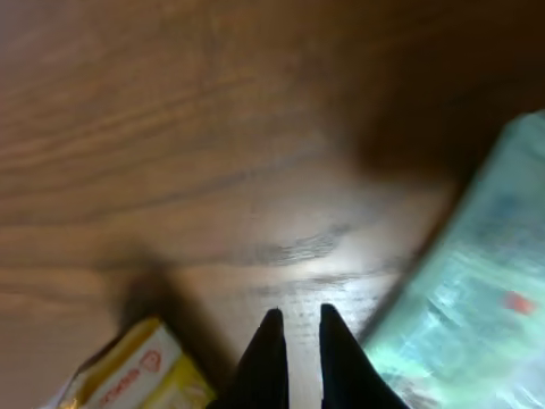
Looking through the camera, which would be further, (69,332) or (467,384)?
(69,332)

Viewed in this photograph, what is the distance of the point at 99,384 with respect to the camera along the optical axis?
14.8cm

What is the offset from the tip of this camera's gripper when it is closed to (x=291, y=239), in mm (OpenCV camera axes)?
(2, -21, 51)

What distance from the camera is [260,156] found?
0.139 m

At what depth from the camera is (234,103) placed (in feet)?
0.446

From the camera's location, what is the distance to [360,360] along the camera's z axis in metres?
0.065

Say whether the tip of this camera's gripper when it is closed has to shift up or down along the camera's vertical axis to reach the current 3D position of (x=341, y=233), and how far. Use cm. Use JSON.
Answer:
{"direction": "up", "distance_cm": 2.3}

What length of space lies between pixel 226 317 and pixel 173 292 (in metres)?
0.028

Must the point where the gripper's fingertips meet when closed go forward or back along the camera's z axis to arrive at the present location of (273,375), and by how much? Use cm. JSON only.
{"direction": "back", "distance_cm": 3.2}

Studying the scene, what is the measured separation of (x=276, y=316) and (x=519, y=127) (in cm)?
9.1

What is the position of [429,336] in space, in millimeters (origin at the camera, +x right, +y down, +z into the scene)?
(58, 48, 131)

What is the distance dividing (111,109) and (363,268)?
0.120 m

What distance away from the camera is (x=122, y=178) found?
16.4cm

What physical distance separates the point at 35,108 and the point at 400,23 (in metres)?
0.156

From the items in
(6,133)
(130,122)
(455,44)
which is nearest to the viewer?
(455,44)

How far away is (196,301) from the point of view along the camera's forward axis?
0.566 ft

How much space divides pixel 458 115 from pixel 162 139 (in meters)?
0.109

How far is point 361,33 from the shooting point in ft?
0.374

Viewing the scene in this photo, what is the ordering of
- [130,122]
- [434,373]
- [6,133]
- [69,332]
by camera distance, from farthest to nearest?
[69,332]
[6,133]
[130,122]
[434,373]

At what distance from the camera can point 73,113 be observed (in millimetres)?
162

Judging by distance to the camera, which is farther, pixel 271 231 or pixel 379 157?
pixel 271 231

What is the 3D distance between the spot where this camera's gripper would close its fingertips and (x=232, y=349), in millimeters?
90

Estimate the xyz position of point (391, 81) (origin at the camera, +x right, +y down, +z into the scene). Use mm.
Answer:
(38, -39, 115)

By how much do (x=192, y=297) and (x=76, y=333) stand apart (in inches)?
3.38

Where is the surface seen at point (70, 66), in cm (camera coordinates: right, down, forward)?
(-8.2, -5.7, 15.5)

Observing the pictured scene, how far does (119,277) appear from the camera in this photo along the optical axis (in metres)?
0.184

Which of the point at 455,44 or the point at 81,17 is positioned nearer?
the point at 455,44
